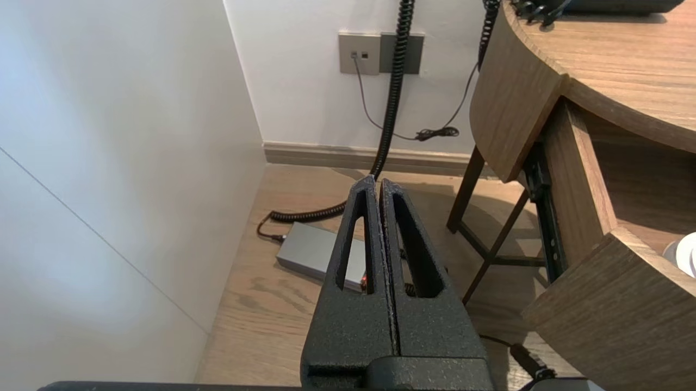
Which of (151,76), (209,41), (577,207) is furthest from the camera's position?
(209,41)

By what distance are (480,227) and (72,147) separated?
32.75 inches

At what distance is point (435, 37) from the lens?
27.51 inches

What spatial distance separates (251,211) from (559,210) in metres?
0.767

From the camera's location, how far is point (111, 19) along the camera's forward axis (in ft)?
1.384

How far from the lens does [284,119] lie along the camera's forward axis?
91.8 cm

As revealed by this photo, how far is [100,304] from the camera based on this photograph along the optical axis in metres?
0.446

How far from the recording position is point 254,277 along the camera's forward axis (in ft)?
2.723

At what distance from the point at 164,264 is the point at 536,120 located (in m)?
0.576

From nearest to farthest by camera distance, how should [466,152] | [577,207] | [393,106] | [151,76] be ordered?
1. [577,207]
2. [151,76]
3. [393,106]
4. [466,152]

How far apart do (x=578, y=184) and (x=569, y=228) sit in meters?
0.040

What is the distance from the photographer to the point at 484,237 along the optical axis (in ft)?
2.877

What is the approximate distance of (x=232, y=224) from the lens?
2.739 ft

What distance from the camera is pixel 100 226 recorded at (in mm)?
437

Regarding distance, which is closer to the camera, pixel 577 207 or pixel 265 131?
pixel 577 207

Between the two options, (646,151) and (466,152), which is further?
(466,152)

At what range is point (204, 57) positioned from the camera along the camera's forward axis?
638 mm

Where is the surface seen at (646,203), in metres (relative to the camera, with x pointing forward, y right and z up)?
(0.353, 0.302, -0.004)

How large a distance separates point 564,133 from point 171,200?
22.25 inches

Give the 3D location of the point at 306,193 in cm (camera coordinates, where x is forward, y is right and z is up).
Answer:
(97.7, -11.8, 1.6)

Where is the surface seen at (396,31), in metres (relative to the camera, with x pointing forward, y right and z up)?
(0.694, 0.093, 0.334)

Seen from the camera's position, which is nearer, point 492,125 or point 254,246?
point 492,125

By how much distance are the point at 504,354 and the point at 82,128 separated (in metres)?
0.802
